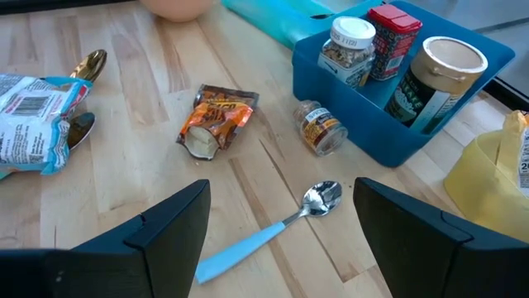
Between the brown snack packet near (213, 120) and the blue-handled spoon near (270, 230), which lies closer to the gripper fingers?
the blue-handled spoon
